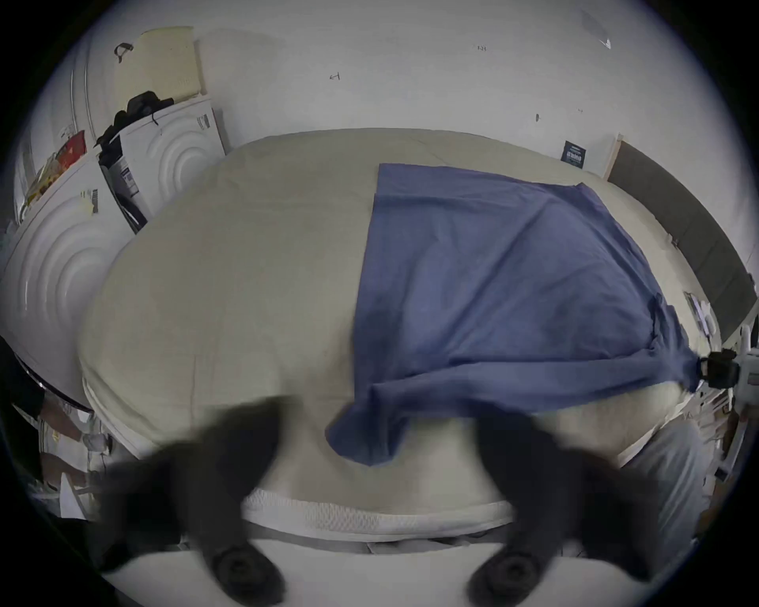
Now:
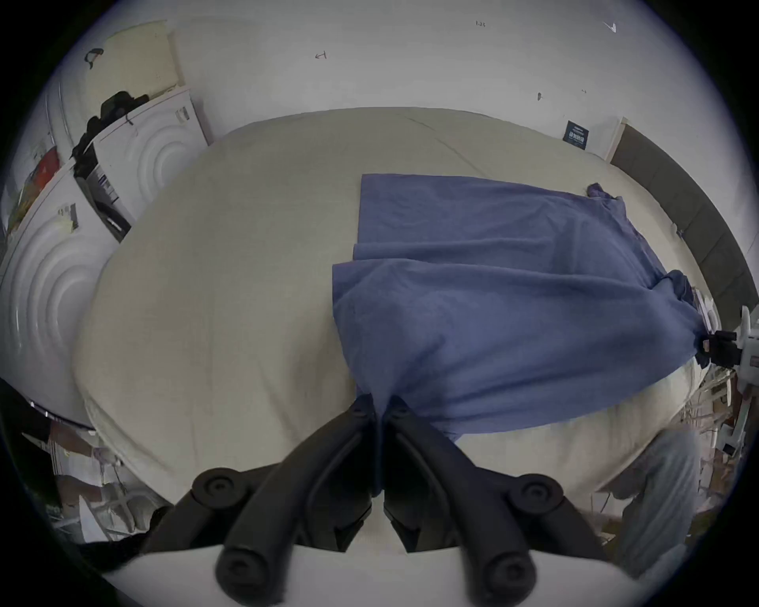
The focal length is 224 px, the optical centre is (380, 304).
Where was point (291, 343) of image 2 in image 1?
[298, 324]
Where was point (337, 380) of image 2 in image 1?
[340, 358]
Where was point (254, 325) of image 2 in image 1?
[264, 308]
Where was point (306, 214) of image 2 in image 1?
[318, 217]
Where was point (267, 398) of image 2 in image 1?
[271, 374]
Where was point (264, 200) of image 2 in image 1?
[279, 203]
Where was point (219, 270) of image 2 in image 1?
[234, 260]
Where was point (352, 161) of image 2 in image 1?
[363, 174]
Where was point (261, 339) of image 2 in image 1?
[270, 320]
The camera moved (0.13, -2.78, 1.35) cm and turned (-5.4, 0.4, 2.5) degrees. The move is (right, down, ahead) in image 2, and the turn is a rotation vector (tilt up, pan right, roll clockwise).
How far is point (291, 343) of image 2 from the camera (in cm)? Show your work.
Match in image 1: (298, 324)
Lens distortion: small
Corrected for the turn = (298, 324) rotated by (5.4, -0.4, -2.5) degrees = (297, 306)
Parallax in y = 306 − 343 = -37 px
Pixels from centre = 306 − 304 = 2 px
Depth = (focal length × move down − pixels from centre × move ahead) / parallax = (224 × (-2.78) − 2 × 1.35) / (-37) = (-622.72 − 2.7) / (-37) = -625.42 / (-37) = 16.9 cm
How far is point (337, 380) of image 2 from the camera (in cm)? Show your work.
Match in image 1: (340, 358)
Lens distortion: small
Corrected for the turn = (340, 358) rotated by (5.4, -0.4, -2.5) degrees = (341, 338)
Parallax in y = 338 − 380 = -42 px
Pixels from centre = 338 − 304 = 34 px
Depth = (focal length × move down − pixels from centre × move ahead) / parallax = (224 × (-2.78) − 34 × 1.35) / (-42) = (-622.72 − 45.9) / (-42) = -668.62 / (-42) = 15.9 cm
